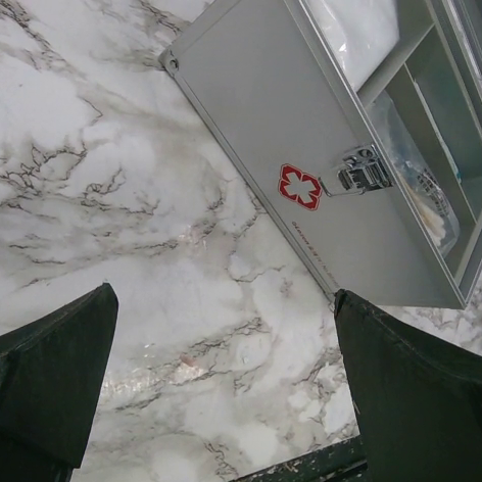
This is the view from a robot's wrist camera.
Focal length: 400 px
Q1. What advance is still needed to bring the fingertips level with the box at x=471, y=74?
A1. Approx. 22.8 centimetres

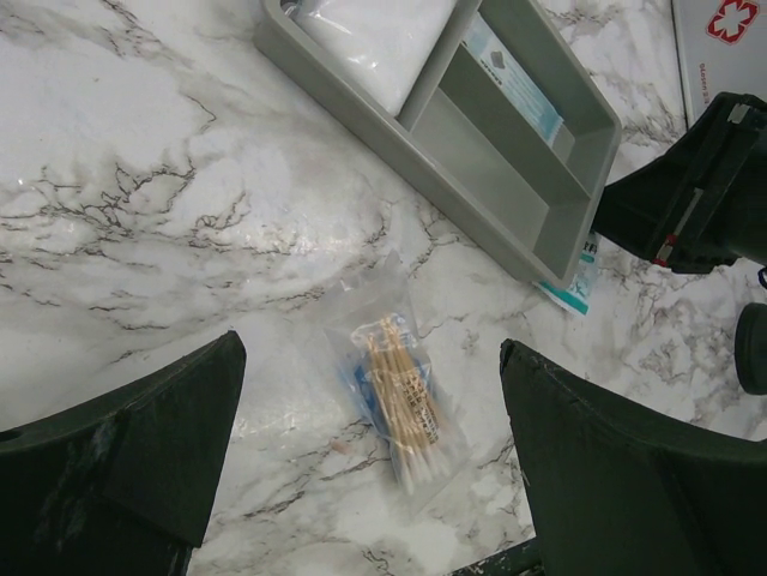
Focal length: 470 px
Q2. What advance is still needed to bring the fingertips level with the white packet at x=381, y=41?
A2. Approx. 15.7 centimetres

